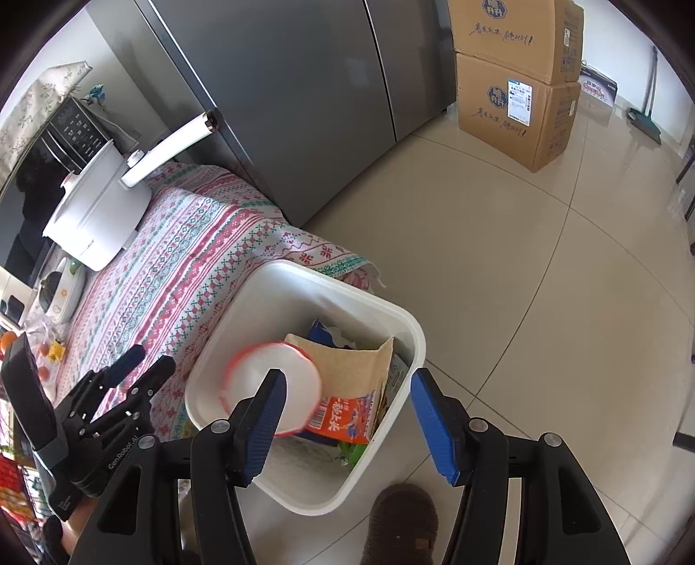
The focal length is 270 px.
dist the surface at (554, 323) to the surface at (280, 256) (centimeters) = 53.4
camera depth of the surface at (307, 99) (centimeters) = 40.5
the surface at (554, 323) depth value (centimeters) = 43.7
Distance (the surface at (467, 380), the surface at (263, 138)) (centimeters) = 58.0
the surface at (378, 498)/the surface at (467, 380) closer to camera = surface at (378, 498)
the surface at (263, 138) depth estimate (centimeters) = 40.2
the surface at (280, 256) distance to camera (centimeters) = 31.0
